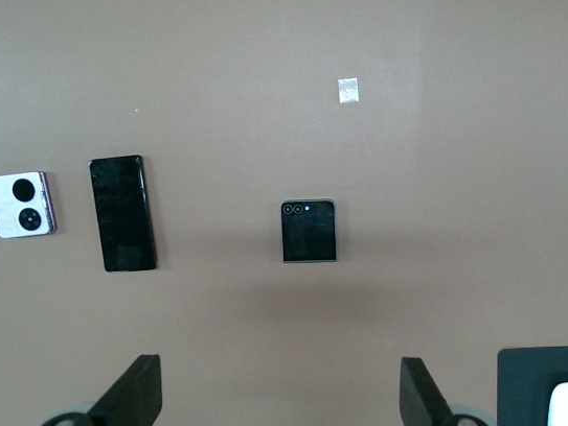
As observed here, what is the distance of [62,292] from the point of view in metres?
0.601

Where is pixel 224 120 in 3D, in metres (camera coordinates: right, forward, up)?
(-0.078, 0.539, 0.122)

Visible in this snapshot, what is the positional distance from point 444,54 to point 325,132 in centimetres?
17.6

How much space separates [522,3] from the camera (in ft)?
1.561

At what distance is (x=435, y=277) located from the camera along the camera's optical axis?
1.765ft

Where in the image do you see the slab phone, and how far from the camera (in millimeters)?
(122,213), 565 millimeters

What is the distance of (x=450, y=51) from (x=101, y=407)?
1.723 ft

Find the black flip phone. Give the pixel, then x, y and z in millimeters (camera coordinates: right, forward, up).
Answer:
(308, 231), at (32, 540, -24)

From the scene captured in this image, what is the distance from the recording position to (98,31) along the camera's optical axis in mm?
539

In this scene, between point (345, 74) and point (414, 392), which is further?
point (345, 74)

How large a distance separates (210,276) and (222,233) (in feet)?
0.209

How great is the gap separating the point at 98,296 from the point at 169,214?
0.163 meters

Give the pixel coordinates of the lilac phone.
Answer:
(20, 205)

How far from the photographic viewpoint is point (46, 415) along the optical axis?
0.633 meters

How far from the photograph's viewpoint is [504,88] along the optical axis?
493 millimetres

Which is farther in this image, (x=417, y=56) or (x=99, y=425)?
(x=417, y=56)

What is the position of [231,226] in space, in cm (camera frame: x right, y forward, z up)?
(-7.1, 55.9, -1.8)

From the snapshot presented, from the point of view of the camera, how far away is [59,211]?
0.584 metres

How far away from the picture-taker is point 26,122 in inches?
22.38

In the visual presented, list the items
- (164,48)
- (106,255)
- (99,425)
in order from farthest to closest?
(106,255)
(164,48)
(99,425)
